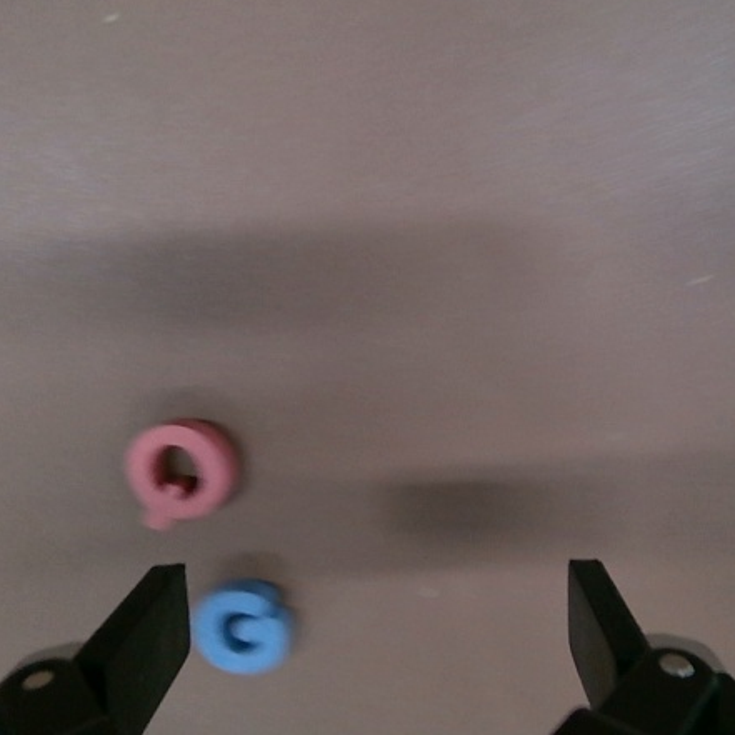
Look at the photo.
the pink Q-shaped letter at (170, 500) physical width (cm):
3.6
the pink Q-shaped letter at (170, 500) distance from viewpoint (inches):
8.2
